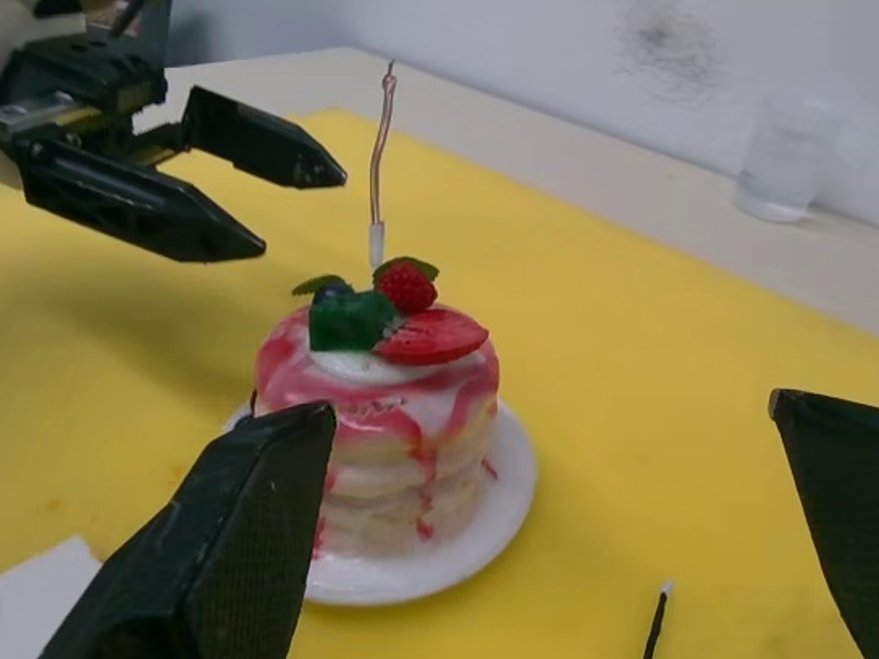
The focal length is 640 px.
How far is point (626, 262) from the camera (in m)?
0.427
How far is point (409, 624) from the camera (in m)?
0.202
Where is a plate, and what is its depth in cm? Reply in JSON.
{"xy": [340, 579], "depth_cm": 20.1}
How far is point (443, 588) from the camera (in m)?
0.203
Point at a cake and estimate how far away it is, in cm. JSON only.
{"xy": [404, 369], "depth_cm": 18.7}
